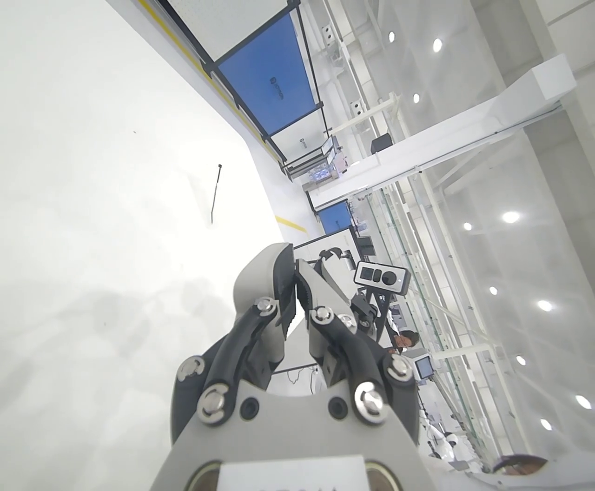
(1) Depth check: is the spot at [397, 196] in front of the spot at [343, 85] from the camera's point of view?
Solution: nope
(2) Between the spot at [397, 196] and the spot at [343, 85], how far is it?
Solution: Taking depth into account, the spot at [343, 85] and the spot at [397, 196] are 8.3 feet apart.
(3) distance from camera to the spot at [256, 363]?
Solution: The distance between the camera and the spot at [256, 363] comes out to 0.3 feet.
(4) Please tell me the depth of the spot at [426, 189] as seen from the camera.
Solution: The distance from the camera to the spot at [426, 189] is 14.2 feet.
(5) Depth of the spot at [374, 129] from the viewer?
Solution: Measured from the camera, the spot at [374, 129] is 14.3 feet away.
